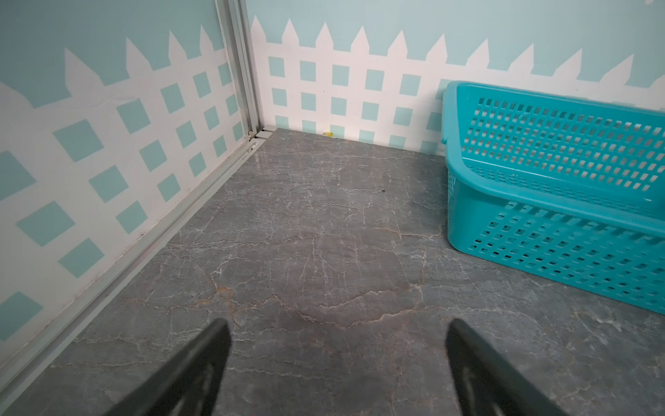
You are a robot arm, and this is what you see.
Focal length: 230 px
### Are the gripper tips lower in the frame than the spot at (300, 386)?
No

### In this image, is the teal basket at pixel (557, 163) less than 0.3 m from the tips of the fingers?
No

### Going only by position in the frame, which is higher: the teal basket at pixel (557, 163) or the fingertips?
The teal basket at pixel (557, 163)

